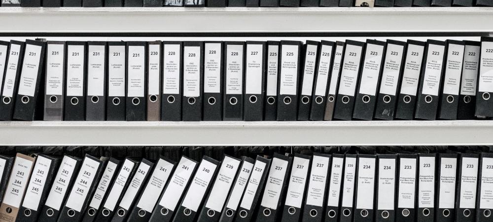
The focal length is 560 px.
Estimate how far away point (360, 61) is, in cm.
223.8
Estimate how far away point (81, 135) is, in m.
2.16
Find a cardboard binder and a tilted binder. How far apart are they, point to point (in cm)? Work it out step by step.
Cardboard binder: at (390, 80), depth: about 223.3 cm
Tilted binder: at (369, 80), depth: about 222.8 cm
Gap in the image plane: about 8.5 cm
Depth gap = 223.3 - 222.8 = 0.5 cm
Distance = sqrt(gap in the image plane^2 + depth gap^2) = sqrt(8.5^2 + 0.5^2) = 8.5 cm
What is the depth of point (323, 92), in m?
2.24
